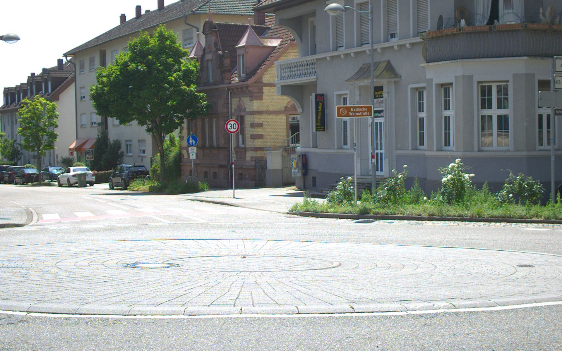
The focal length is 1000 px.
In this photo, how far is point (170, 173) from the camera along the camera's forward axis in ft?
186

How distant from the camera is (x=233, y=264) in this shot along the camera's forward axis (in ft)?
44.3

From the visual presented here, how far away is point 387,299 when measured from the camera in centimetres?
952

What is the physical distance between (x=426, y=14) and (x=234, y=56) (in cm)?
2074

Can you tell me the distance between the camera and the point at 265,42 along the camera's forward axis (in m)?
53.6

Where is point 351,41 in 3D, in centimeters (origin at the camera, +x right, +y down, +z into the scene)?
(291, -527, 4066)

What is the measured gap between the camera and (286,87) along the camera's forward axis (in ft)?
151

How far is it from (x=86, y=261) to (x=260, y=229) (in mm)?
8005

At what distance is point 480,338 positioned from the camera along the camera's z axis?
7766 millimetres

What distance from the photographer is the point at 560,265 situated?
45.2 ft

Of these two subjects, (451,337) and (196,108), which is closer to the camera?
(451,337)

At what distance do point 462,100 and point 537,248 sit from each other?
1591cm

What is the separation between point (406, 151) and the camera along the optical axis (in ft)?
120

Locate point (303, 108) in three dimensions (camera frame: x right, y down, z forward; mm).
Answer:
(1276, -3324, 53127)

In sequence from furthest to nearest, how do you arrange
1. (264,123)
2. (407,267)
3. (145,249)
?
1. (264,123)
2. (145,249)
3. (407,267)

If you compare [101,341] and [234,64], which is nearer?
[101,341]

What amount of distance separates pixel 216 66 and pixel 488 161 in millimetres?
28293

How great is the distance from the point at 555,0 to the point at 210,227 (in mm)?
16123

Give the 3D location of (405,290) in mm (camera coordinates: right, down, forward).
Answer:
(1312, 1222, 10417)

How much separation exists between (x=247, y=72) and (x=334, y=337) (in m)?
46.9

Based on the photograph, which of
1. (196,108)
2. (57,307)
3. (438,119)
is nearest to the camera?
(57,307)

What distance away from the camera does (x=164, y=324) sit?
27.1ft

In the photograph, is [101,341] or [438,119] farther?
[438,119]
